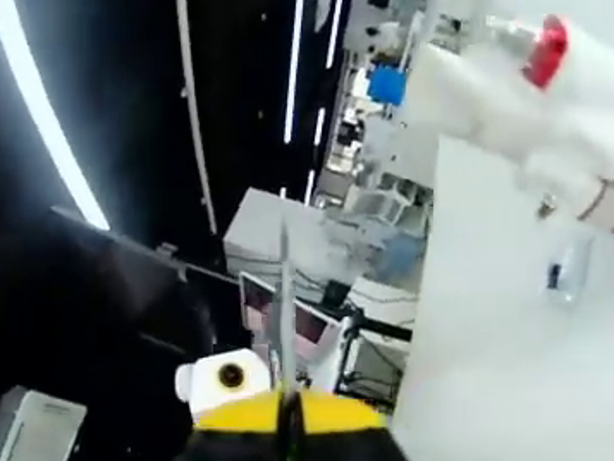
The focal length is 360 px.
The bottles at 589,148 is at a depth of 0.12 meters.
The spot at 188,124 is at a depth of 3.30 meters.
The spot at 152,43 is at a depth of 2.34 meters.
